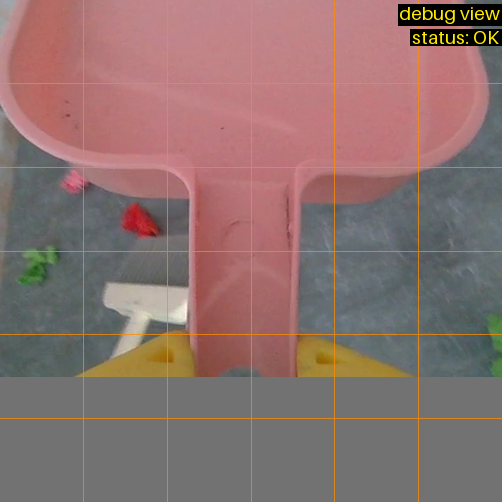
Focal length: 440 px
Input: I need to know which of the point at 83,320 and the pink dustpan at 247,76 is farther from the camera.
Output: I think the point at 83,320.
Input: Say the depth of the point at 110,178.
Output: 11.1 centimetres or so.
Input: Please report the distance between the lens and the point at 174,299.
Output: About 42.1 centimetres.
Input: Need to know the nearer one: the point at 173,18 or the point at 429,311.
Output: That would be the point at 173,18.
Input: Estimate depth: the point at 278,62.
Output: Close to 15.1 centimetres.
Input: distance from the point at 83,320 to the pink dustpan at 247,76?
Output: About 62.1 centimetres, straight-line.
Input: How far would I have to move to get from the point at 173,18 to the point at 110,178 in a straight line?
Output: Best guess: 7.4 centimetres.
